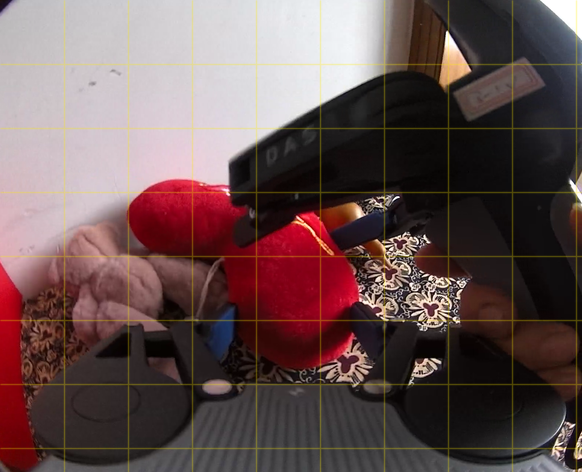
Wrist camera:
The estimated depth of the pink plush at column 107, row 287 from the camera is 14.8 centimetres.
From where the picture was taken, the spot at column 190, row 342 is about 8.4 centimetres away.
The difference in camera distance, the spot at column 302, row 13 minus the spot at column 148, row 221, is 8.8 centimetres.
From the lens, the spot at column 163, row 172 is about 23.0 centimetres away.
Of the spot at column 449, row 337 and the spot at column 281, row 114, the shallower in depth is the spot at column 449, row 337.
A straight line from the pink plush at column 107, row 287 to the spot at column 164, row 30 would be 21.2 centimetres long.
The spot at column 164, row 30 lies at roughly 16.5 centimetres from the camera.
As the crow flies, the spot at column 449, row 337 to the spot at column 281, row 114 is 31.4 centimetres.
